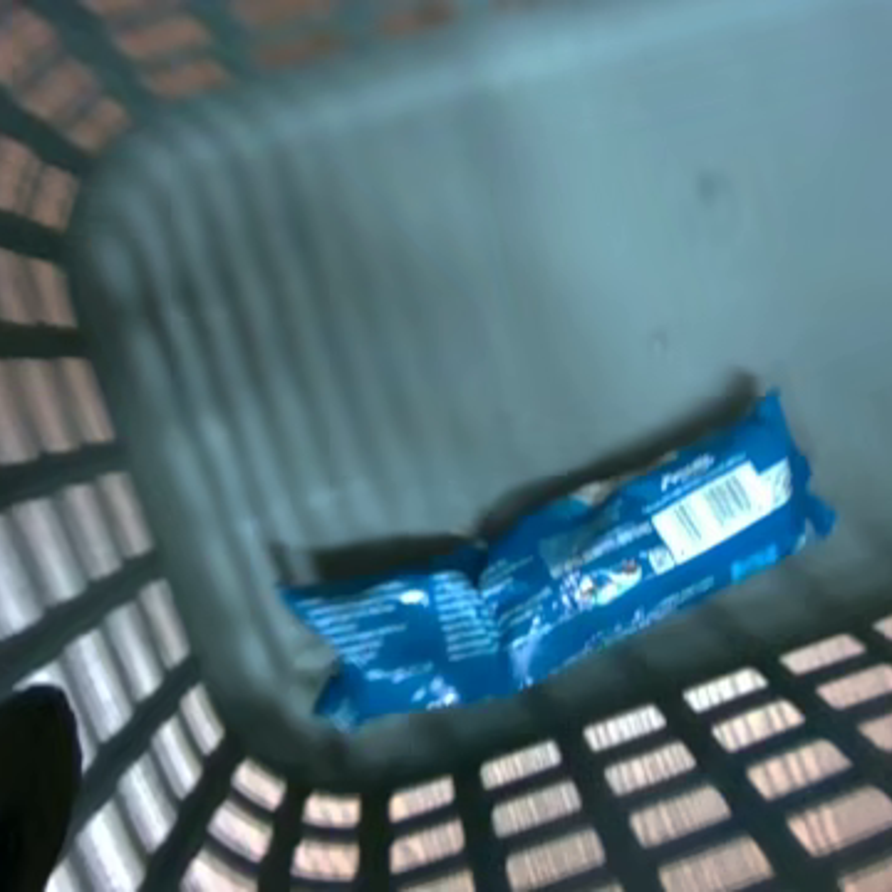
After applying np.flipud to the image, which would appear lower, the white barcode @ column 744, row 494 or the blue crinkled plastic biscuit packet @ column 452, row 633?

the white barcode

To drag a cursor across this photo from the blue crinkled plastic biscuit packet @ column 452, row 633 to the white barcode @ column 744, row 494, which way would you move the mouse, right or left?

right

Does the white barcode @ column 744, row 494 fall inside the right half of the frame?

yes

